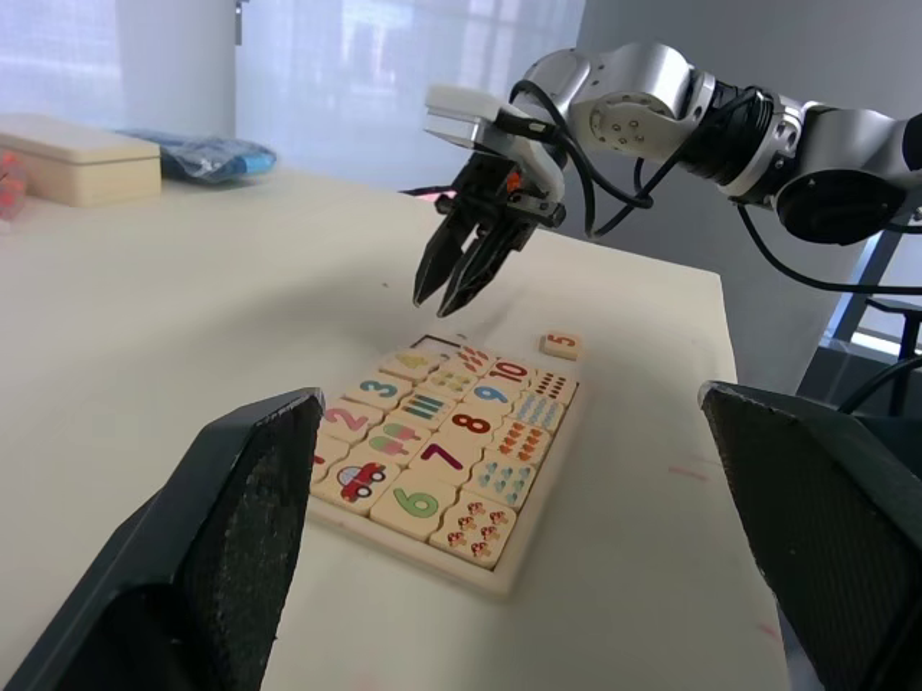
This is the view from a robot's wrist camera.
Grasp planning: width of the tile seen at (414, 503)?
1.0 inches
Can you tell how far the puzzle board is from the camera?
10.9 inches
In three-dimensional space, how far apart are the puzzle board seen at (440, 457) and the tile seen at (414, 503)?
1.4 inches
